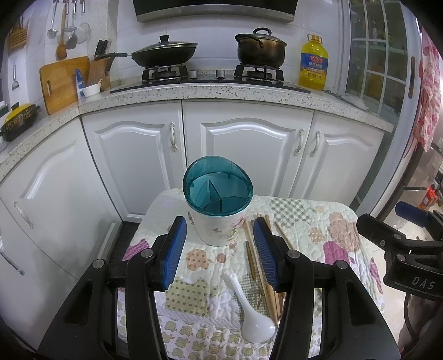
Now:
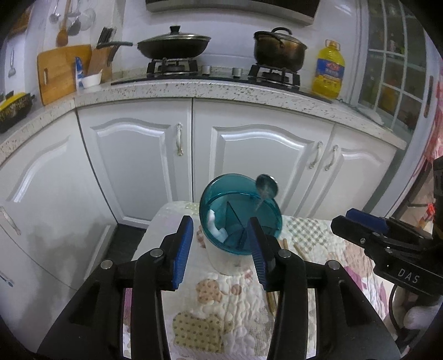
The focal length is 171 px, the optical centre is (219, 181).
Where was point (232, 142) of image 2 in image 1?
[219, 135]
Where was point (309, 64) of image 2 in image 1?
[294, 59]
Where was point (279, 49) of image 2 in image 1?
[259, 49]
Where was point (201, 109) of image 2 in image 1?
[190, 109]
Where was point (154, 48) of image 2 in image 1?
[146, 57]
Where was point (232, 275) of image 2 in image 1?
[218, 246]
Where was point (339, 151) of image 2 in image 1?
[322, 137]
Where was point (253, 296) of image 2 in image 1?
[237, 264]
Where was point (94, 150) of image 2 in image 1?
[99, 152]
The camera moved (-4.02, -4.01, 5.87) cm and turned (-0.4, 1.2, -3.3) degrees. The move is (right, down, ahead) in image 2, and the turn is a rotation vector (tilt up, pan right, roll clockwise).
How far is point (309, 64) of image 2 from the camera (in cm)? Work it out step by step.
Same point in image 1: (294, 59)
Lens distortion: too large to triangulate
Depth by eye: about 72.5 cm
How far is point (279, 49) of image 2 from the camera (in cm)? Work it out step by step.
Same point in image 1: (259, 49)
Lens distortion: too large to triangulate
Depth by eye: about 46.3 cm
